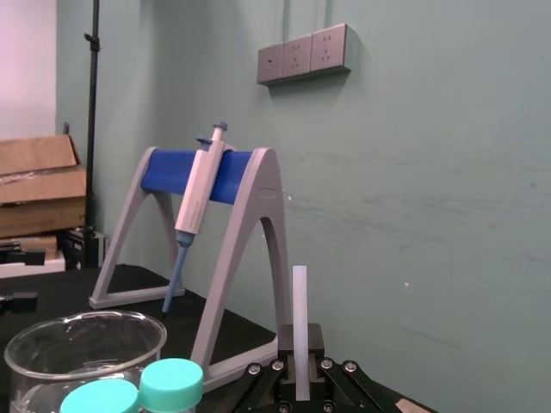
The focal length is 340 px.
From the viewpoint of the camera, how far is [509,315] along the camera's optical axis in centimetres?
54.6

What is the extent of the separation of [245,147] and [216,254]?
0.351 meters

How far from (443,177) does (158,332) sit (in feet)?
1.805

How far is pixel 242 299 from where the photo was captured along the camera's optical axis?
3.262 feet

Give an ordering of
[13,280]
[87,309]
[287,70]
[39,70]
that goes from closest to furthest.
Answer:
[87,309] → [13,280] → [287,70] → [39,70]

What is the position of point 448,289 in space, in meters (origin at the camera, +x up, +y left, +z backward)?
(-0.140, -0.306, -0.609)

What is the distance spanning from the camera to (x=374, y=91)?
0.700 metres

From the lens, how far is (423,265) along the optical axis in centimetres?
63.9

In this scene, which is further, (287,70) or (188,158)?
(287,70)

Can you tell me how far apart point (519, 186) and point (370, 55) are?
38.4cm

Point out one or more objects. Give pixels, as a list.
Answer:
- rod [299, 314]

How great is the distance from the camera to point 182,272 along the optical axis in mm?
1208

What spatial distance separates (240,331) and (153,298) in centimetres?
19.3

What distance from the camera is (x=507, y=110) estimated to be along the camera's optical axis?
0.543 metres

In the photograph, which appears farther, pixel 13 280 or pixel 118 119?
pixel 118 119

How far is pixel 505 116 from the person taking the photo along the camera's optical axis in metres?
0.545

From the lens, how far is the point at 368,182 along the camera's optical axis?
71.5cm

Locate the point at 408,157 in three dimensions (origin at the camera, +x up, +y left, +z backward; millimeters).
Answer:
(105, -251, -655)
